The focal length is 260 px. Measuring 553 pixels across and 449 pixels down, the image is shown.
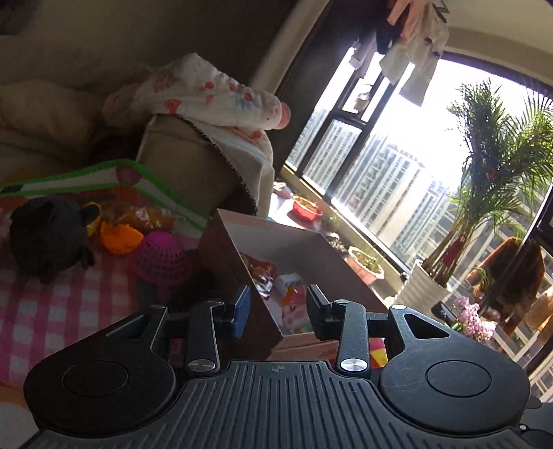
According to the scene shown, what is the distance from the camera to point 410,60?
4.886 feet

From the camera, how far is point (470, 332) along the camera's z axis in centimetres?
107.2

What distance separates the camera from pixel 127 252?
0.244 m

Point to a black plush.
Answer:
(45, 235)

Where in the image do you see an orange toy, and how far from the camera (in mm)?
(121,238), 231 mm

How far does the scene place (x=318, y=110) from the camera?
3.308 meters

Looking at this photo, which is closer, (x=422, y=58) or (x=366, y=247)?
(x=422, y=58)

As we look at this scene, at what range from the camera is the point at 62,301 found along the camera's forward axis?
163 millimetres

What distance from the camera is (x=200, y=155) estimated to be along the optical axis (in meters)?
0.396

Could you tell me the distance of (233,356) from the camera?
224 millimetres

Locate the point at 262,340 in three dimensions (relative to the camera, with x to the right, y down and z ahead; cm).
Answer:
(-1.2, 9.2, 20.0)

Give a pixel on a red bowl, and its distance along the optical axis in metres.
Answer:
[304, 211], 2.483 metres

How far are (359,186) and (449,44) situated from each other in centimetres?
189.5

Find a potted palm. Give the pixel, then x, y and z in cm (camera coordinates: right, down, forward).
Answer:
(484, 180), at (140.7, -32.8, 131.5)

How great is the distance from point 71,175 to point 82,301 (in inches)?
9.26

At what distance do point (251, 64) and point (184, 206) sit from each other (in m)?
0.592

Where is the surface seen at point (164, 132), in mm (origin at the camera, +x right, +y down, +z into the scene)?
(-177, -150, 359)

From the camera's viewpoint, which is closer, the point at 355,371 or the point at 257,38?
the point at 355,371

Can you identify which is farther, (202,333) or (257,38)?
(257,38)

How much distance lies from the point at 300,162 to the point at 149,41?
2.754 metres

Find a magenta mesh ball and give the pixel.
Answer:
[161,259]

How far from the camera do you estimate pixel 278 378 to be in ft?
0.184
